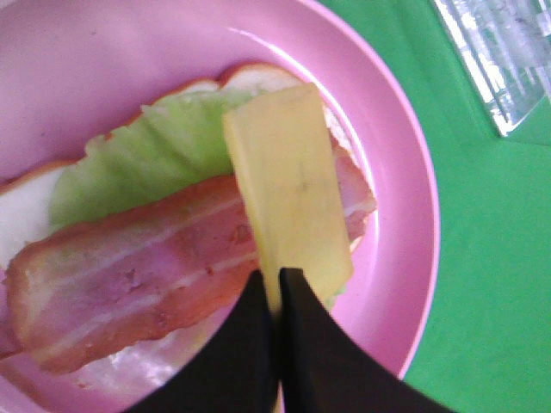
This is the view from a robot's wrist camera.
**If I'm looking through this camera, how far away is the surface at (320, 384)? Measure in cm. Reply in plain English.**
Estimated at 6.6 cm.

**Depth check: which is nearer the camera, the surface at (452, 224) or the surface at (408, 180)? Reply in plain English.**
The surface at (408, 180) is closest.

**If you stretched a string from the surface at (320, 384) straight to the surface at (452, 224), how long would it be? Measure in cm. Reply in plain English.**
Somewhere around 20.5 cm.

